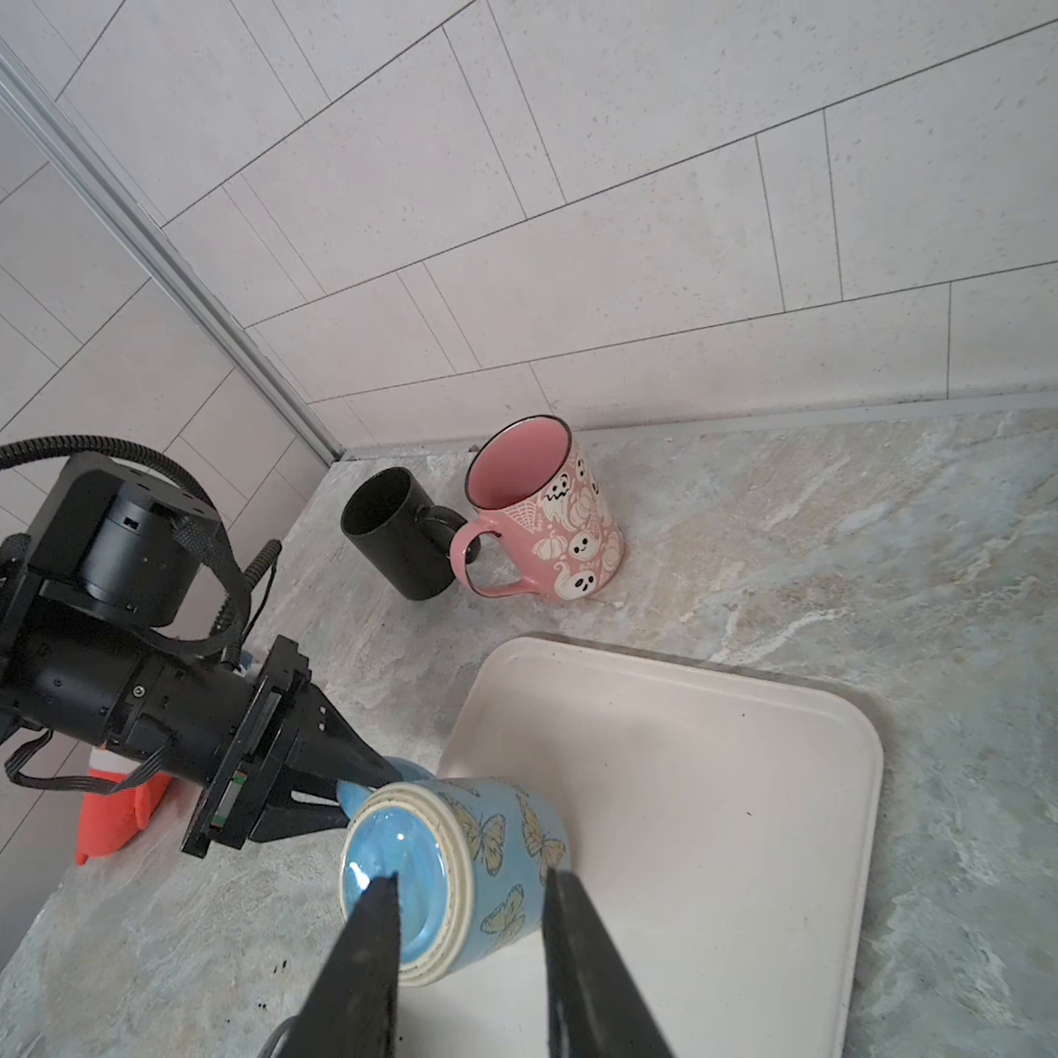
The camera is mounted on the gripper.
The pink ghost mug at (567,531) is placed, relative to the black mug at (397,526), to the right in this shot.
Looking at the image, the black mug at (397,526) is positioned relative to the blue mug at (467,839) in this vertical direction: up.
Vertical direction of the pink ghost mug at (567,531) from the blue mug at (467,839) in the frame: up
